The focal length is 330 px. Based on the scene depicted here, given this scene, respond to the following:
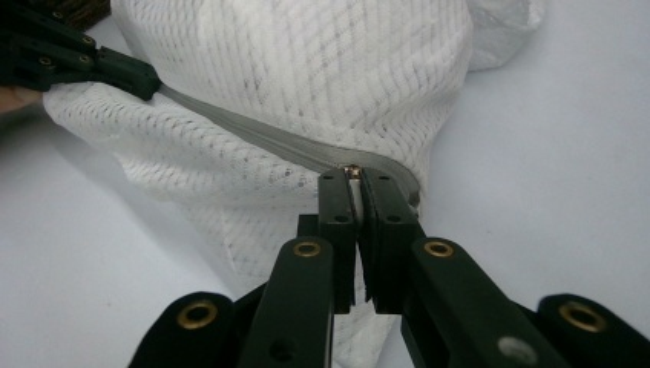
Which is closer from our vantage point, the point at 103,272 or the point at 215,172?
the point at 215,172

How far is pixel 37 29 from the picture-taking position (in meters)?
0.195

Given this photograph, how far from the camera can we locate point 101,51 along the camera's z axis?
215 mm

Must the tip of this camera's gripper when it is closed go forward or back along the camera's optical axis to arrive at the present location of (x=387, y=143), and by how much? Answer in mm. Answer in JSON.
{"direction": "forward", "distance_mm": 26}

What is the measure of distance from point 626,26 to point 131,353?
0.386m

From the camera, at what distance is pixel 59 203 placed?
216 millimetres

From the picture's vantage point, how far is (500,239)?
180 mm

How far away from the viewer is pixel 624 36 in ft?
0.785

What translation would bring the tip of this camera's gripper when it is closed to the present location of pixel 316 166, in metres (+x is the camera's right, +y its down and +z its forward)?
(-0.012, -0.014, 0.032)

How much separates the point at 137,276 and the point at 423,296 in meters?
0.180

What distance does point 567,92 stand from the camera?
220 millimetres

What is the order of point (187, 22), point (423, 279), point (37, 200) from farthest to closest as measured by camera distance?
point (37, 200) > point (187, 22) > point (423, 279)

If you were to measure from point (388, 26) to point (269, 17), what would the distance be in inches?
1.91

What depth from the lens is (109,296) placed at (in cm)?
18.5

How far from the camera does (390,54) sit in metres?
0.132

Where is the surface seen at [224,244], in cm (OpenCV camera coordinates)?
(-5.3, 3.2, 17.6)

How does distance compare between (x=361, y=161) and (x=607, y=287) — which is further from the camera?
(x=607, y=287)

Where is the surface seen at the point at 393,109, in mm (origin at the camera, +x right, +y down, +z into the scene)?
(30, -32, 145)

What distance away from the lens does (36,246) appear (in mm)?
204

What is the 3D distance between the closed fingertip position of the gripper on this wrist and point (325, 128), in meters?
0.038

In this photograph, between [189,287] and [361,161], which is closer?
[361,161]

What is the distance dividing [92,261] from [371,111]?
18.3 centimetres

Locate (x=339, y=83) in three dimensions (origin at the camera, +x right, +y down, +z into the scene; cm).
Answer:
(0.6, -4.1, 13.7)

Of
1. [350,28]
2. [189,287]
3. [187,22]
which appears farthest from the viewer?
[189,287]

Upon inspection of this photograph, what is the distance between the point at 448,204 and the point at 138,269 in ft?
0.598

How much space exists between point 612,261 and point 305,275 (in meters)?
0.187

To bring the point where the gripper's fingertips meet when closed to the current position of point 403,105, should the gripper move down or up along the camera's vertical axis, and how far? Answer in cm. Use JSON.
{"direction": "up", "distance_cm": 4.1}
